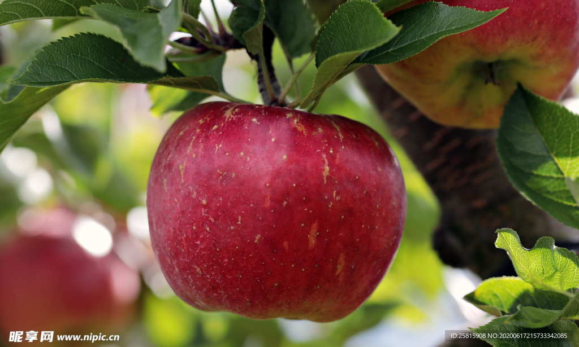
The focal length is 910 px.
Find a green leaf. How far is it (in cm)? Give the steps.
Pixel: (101, 66)
Endpoints: (33, 59), (214, 78)
Span in the image = √((214 − 33)² + (78 − 59)²) = 182 px
Real span ≈ 5.4 cm
Distance from the camera = focal length × real span / span in the image = 910 × 5.4 / 182 = 27.0 cm
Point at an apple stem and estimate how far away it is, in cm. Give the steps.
Pixel: (267, 71)
Endpoints: (263, 27), (271, 105)
Span in the image = √((271 − 263)² + (105 − 27)²) = 78 px
Real span ≈ 2.6 cm
Distance from the camera = focal length × real span / span in the image = 910 × 2.6 / 78 = 30.3 cm
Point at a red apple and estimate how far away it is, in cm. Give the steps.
Pixel: (273, 211)
Endpoints: (147, 196), (402, 227)
Span in the image = √((402 − 147)² + (227 − 196)²) = 257 px
Real span ≈ 7.8 cm
Distance from the camera = focal length × real span / span in the image = 910 × 7.8 / 257 = 27.6 cm
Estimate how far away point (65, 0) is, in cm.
27.1
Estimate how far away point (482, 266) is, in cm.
42.7
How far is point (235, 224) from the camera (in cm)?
27.0
